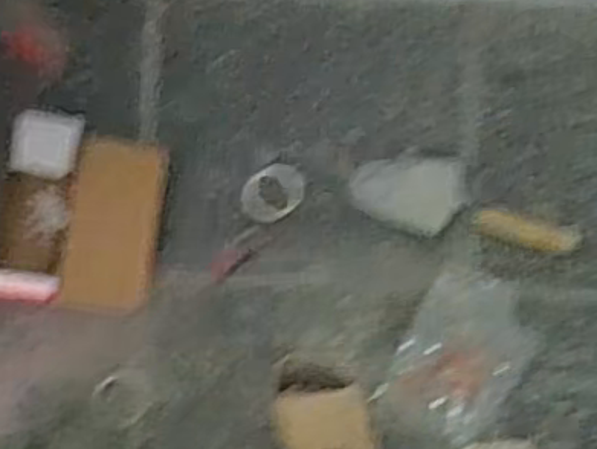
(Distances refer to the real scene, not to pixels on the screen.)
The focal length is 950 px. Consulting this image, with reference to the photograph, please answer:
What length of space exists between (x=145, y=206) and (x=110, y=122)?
0.134m

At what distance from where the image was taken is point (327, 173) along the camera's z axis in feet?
3.604

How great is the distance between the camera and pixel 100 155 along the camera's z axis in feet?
3.374

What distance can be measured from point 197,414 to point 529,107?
0.509 metres

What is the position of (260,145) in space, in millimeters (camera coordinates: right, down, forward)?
(-44, -91, 1112)

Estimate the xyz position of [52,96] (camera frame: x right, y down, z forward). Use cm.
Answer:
(-28.0, -14.5, 109.9)

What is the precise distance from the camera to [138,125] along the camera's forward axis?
1.117 metres

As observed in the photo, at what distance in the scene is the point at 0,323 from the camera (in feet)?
3.386

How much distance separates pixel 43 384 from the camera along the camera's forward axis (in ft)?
3.404

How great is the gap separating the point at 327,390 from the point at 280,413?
0.187 feet

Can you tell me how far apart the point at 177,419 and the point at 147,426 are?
0.035 metres

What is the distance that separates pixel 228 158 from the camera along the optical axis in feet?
3.637

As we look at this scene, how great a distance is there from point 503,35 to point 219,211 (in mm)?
376

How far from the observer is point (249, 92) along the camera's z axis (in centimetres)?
111.5

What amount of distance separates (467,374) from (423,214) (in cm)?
18.7

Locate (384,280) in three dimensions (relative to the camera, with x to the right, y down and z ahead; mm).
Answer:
(97, 63, 1076)

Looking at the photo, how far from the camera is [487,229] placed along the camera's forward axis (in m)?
1.062

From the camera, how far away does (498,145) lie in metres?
1.087
